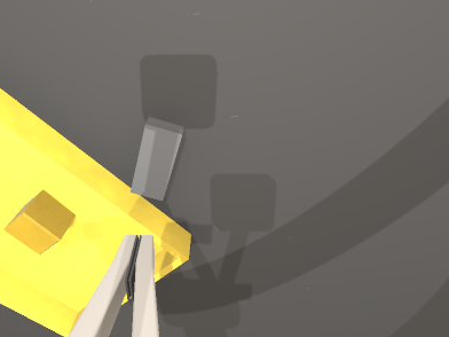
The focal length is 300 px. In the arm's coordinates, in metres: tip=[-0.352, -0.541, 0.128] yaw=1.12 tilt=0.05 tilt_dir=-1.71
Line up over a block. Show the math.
Block: at (156, 158)
Going straight down, the gripper lands at: (162, 167)
Error right in the picture ≈ -0.005 m
Error up in the picture ≈ 0.008 m
Picture right, in the arm's axes = (cos(yaw), sin(yaw)) = (cos(1.12), sin(1.12)) = (0.436, 0.900)
Picture up, in the arm's axes = (-sin(yaw), cos(yaw)) = (-0.900, 0.436)
Move = error right × picture right + error up × picture up = -0.005 × (0.436, 0.900) + 0.008 × (-0.900, 0.436) = (-0.009, -0.001) m
Target = tip + move = (-0.352, -0.541) + (-0.009, -0.001) = (-0.361, -0.542) m
Length of the move = √((-0.009)² + (-0.001)²) = 0.009 m
Lined up before the move (within 0.02 m)? 0.009 < 0.02, so yes
